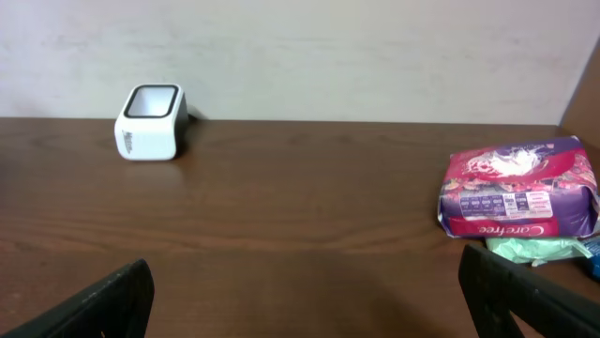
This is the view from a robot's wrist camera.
fingertip proximity winner the white barcode scanner at (150, 122) vs the pale green packet at (530, 249)	The pale green packet.
